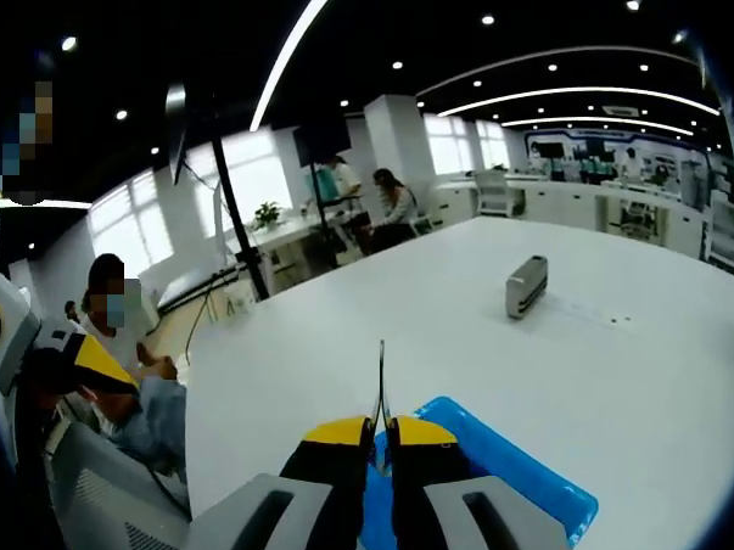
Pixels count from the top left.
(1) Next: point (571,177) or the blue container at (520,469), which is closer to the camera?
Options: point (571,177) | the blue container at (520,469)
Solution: the blue container at (520,469)
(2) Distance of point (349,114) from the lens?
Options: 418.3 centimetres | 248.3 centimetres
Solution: 418.3 centimetres
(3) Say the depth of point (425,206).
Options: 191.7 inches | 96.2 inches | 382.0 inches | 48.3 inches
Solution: 96.2 inches
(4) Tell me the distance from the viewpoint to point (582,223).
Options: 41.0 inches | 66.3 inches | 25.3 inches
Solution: 66.3 inches
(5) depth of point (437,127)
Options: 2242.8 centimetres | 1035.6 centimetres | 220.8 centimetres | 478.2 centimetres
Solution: 478.2 centimetres
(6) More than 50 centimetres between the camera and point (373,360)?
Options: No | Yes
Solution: No
